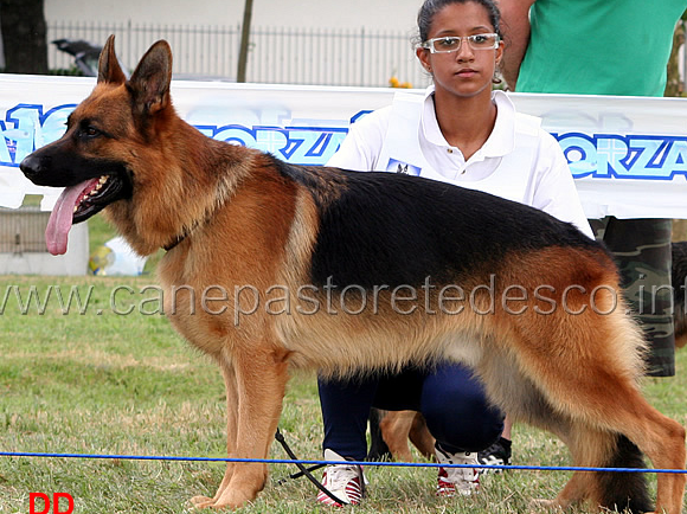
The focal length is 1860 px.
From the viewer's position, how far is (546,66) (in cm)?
944

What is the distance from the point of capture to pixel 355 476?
7.31 metres

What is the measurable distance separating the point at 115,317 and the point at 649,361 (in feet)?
24.6

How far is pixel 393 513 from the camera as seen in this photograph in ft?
21.9

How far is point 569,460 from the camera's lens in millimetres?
8829

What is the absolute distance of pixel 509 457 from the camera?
8.76 meters

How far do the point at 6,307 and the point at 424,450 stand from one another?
8.32 metres

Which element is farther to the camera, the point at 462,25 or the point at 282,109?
the point at 282,109

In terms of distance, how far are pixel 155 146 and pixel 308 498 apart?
1.61 meters

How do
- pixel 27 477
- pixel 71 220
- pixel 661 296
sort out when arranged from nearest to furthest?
pixel 71 220 < pixel 27 477 < pixel 661 296

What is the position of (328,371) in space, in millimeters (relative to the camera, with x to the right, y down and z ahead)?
(-54, 418, 6816)

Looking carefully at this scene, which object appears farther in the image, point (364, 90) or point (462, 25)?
point (364, 90)

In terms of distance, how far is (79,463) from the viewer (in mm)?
7940

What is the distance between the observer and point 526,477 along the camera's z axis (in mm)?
7959

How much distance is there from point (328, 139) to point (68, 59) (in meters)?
31.0

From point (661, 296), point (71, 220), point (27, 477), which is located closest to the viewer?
point (71, 220)

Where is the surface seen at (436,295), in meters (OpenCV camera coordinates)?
(0.33, 0.14, 6.60)

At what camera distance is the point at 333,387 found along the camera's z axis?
7.47m

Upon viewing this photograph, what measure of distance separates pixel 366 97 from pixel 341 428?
3403 millimetres

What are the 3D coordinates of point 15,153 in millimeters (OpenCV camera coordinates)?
(-1796, -568, 10220)

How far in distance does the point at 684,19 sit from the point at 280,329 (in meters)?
25.9

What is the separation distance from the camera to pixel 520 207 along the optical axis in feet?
22.3

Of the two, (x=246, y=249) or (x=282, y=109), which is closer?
(x=246, y=249)
